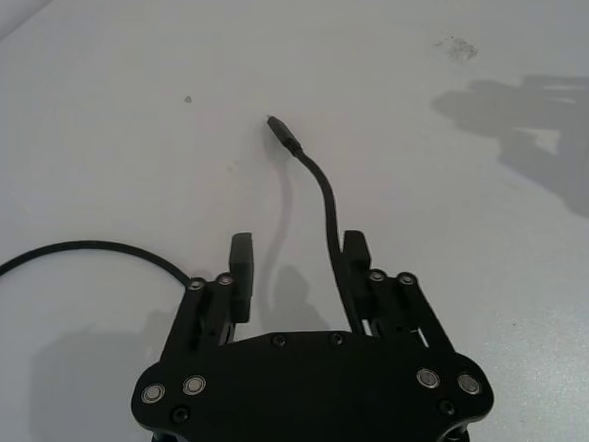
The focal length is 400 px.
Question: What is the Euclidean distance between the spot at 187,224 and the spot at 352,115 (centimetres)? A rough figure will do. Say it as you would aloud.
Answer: Twelve centimetres.

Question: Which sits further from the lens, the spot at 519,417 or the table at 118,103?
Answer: The table at 118,103.

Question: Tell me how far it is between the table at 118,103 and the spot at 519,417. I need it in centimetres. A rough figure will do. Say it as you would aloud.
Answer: Twenty-seven centimetres.

